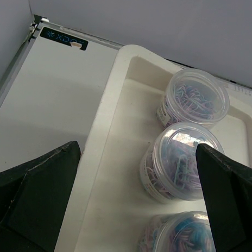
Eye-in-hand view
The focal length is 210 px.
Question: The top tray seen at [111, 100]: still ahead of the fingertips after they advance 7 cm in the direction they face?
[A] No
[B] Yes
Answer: [A]

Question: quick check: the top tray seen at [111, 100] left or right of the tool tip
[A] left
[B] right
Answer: [A]

